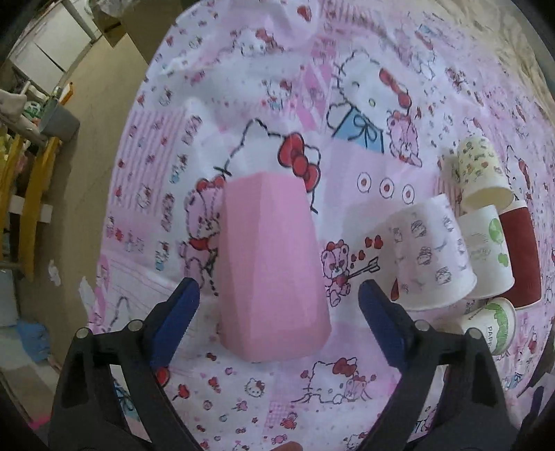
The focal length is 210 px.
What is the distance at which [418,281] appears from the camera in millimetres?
115

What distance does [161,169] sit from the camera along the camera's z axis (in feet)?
0.530

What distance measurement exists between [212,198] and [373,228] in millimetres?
131

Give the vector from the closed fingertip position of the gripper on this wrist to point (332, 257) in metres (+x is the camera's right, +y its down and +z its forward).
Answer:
(0.043, -0.007, 0.033)

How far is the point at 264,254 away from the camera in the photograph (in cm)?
10.2

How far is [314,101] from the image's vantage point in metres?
0.170

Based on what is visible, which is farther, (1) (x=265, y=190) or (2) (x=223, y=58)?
(2) (x=223, y=58)

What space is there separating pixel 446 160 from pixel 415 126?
55 mm

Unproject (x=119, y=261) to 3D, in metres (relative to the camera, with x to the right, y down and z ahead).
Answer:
(-0.152, 0.037, 0.161)

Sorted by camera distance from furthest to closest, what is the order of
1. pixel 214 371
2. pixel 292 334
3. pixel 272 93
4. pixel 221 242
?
1. pixel 272 93
2. pixel 214 371
3. pixel 221 242
4. pixel 292 334

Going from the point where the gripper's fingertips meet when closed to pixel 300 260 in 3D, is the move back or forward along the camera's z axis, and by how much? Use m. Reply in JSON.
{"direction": "back", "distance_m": 0.023}

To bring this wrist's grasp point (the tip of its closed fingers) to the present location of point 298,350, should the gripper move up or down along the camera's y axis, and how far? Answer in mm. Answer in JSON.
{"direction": "down", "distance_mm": 28}

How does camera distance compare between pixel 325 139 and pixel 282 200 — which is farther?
pixel 325 139

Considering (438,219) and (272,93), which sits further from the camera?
(272,93)

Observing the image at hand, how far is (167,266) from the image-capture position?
0.488ft

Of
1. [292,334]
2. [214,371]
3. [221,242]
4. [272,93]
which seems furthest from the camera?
[272,93]

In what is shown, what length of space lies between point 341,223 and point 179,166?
139 mm

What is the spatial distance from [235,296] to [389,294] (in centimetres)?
13.3

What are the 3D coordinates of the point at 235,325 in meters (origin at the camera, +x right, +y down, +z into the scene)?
(-0.021, 0.051, 0.095)

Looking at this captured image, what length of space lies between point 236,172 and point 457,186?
0.236 metres

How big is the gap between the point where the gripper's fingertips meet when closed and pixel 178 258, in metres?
0.077

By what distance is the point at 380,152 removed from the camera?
0.573 feet

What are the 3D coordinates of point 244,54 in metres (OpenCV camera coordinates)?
(-0.035, -0.171, 0.166)

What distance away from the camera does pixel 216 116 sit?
0.526ft

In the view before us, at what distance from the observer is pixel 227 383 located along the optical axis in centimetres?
13.4

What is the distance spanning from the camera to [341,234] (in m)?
0.166

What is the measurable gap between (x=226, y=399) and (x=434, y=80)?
1.495ft
